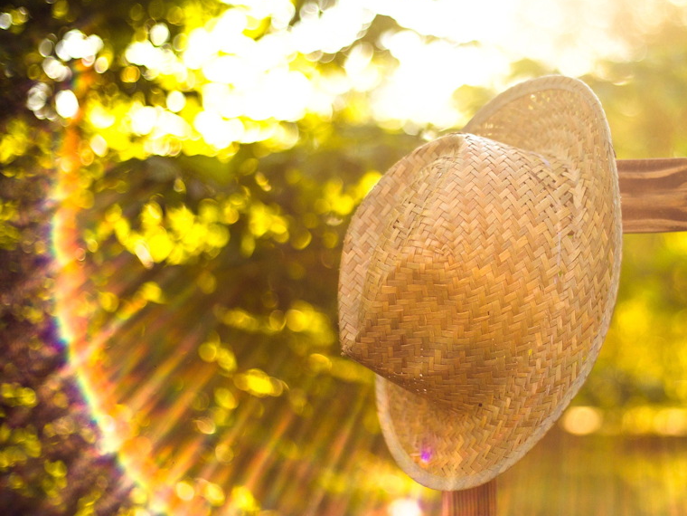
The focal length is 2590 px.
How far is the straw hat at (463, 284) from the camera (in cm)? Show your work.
Edges: (491, 99), (489, 481)
Actual span ≈ 35.2 cm
Span in pixels = √((491 − 489)² + (481 − 99)²) = 382 px
Depth = focal length × actual span ÷ span in pixels = 2590 × 35.2 ÷ 382 = 238.7 cm
